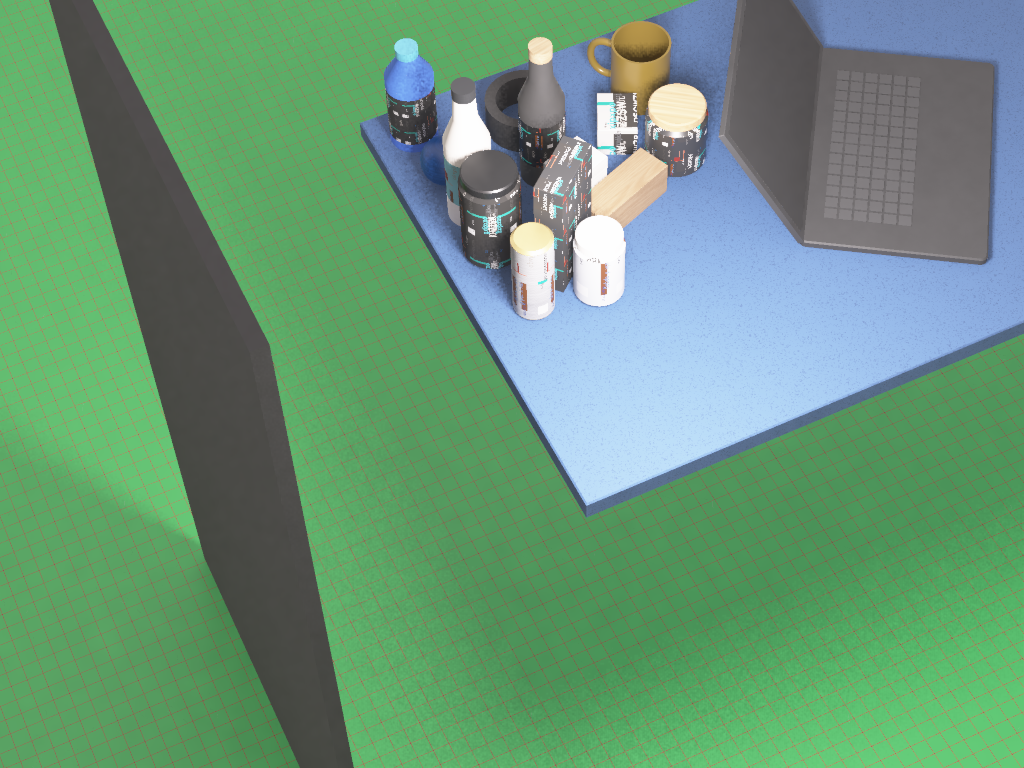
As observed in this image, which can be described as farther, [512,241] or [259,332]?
[512,241]

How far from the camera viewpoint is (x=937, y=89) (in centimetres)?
284.3

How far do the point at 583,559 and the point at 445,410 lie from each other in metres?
0.381

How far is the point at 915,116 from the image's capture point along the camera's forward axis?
110.78 inches

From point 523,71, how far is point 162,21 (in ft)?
5.238

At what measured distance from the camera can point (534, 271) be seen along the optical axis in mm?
2565

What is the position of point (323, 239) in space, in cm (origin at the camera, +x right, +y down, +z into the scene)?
(-34.6, -26.5, 388.5)

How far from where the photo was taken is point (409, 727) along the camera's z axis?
129.90 inches

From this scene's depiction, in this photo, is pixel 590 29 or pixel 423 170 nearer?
pixel 423 170

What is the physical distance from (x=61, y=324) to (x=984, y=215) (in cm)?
177.5

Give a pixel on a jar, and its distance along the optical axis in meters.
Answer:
[489, 207], 2.593 meters

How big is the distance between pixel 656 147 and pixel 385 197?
50.12 inches

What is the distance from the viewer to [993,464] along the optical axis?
3.556 m

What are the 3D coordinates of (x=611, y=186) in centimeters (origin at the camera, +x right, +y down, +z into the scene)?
(12.7, -25.2, 270.7)

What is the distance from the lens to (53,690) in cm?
335.4

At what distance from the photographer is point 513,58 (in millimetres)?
4142

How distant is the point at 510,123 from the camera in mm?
2779

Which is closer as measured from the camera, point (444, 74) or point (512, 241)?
point (512, 241)
